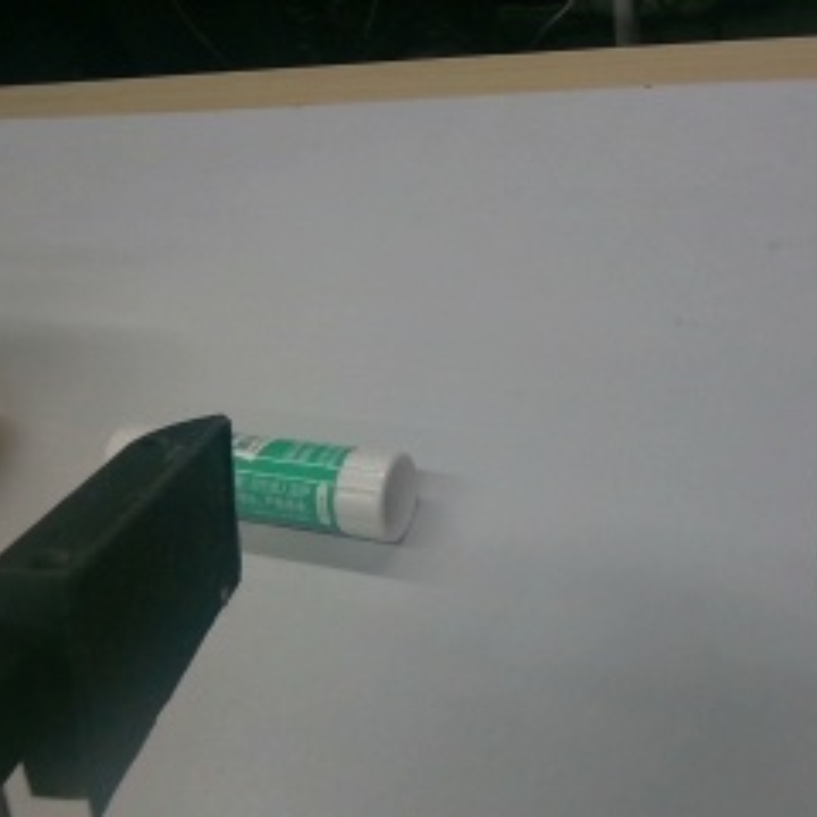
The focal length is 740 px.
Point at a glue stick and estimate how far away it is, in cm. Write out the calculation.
Location: (311, 481)
Edges: (314, 528), (328, 444)
Size in the image = sqrt((328 - 314)^2 + (528 - 444)^2) = 85 px
Physical size: about 2.4 cm
Distance = focal length * physical size / size in the image = 740 * 2.4 / 85 = 20.9 cm
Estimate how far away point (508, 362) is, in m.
0.255
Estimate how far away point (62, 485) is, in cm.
25.7
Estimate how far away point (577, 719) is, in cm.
17.2
